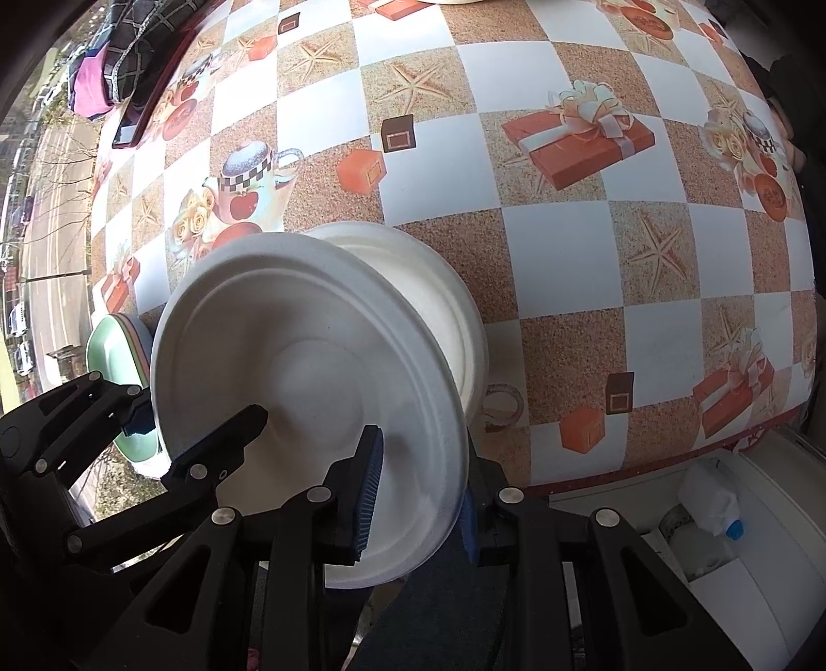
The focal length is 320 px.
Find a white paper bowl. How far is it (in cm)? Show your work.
Position in the image: (439, 305)
Endpoints: (356, 222), (487, 378)
Size in the image = sqrt((487 - 356)**2 + (378 - 222)**2) = 204 px
Real size ~ 8.8 cm
Depth = focal length * real size / size in the image = 320 * 8.8 / 204 = 13.8 cm
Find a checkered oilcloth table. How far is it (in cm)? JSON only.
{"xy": [568, 248], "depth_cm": 15.7}
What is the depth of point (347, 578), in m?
0.100
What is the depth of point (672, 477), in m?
0.169
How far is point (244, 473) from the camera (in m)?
0.132
